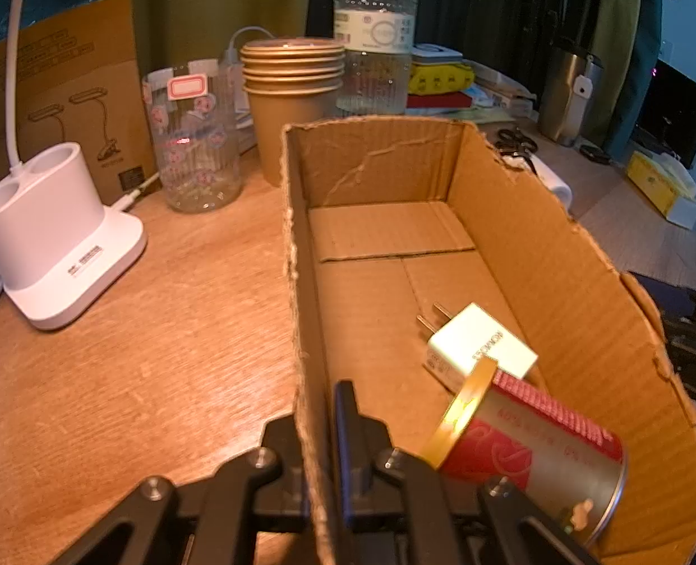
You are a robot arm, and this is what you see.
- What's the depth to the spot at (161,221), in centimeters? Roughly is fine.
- The camera is 23 cm from the spot at (161,221).
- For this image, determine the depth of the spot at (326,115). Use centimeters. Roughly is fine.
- Its depth is about 23 cm.
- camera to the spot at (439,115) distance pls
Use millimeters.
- Around 413 mm.
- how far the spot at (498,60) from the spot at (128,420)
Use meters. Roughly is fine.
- Around 0.92 m.
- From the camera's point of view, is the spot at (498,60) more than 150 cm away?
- no
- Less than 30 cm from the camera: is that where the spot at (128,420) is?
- yes
